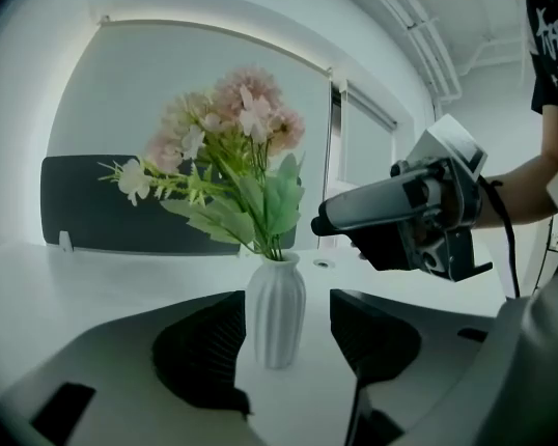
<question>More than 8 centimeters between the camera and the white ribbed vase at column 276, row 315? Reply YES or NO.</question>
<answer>YES</answer>
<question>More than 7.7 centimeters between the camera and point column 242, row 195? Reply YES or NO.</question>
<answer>YES</answer>
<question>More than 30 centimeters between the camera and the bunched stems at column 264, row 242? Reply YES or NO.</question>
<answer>NO</answer>
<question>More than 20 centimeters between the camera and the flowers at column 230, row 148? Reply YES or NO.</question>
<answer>NO</answer>
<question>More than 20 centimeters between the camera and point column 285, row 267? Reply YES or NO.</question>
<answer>NO</answer>
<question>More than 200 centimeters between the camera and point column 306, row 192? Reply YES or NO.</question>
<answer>NO</answer>
